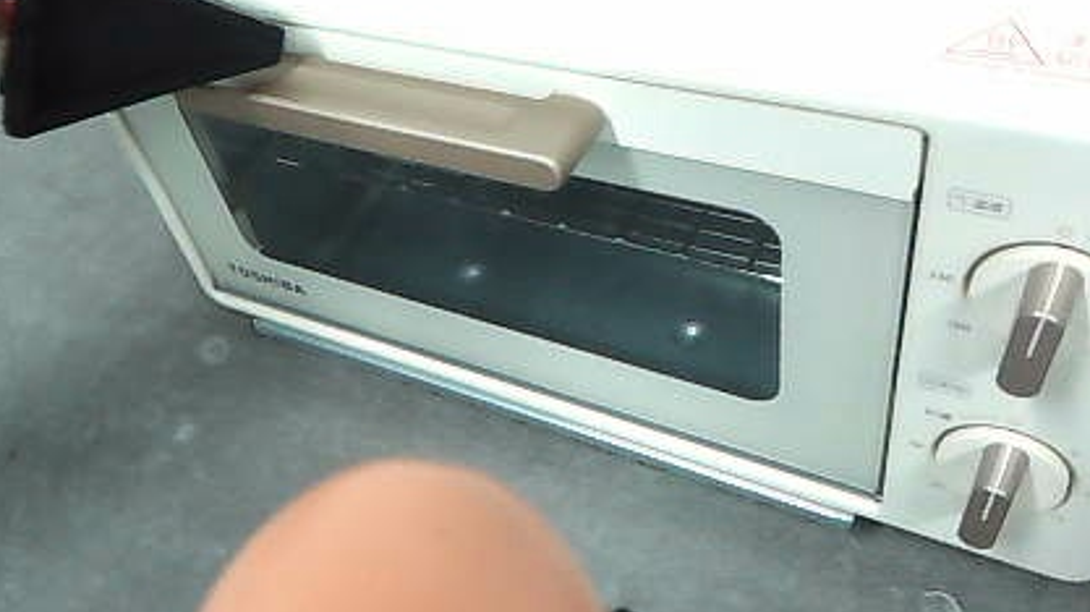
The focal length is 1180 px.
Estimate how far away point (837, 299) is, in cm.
32.7
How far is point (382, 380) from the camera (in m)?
0.52
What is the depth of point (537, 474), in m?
0.47
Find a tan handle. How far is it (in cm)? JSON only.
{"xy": [492, 134], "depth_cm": 31.3}
